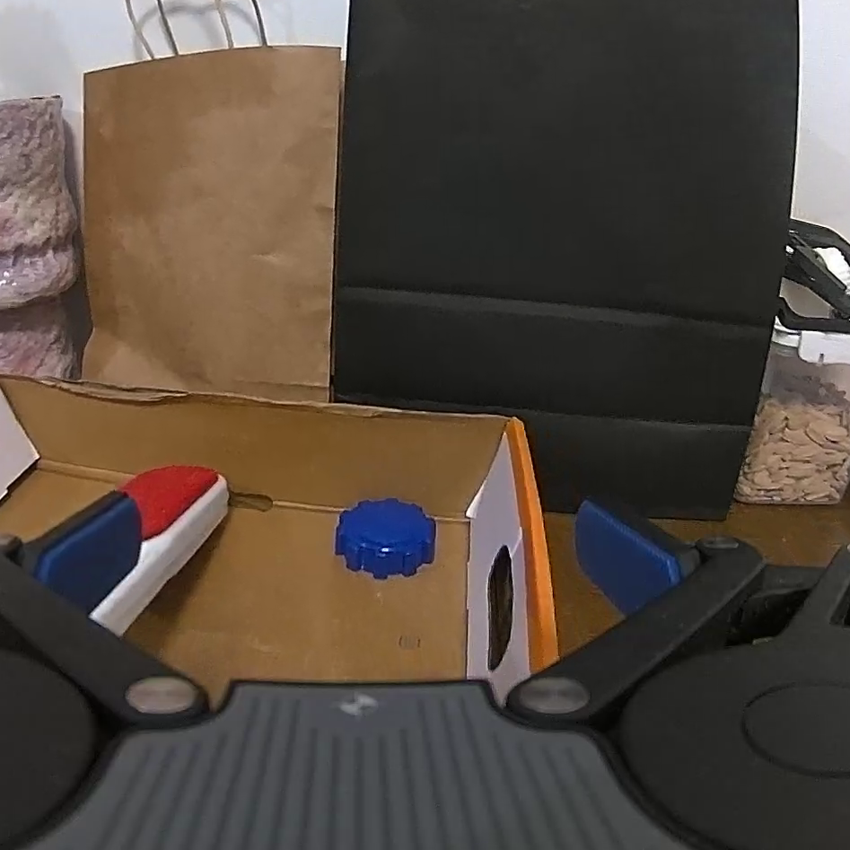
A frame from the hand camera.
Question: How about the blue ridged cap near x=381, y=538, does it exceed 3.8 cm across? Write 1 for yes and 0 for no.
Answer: 1

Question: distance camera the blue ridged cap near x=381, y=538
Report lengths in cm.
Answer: Approx. 33.4 cm.

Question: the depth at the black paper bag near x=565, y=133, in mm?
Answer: Approx. 329 mm.

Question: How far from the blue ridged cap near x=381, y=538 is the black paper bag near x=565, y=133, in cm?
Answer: Approx. 23.3 cm.

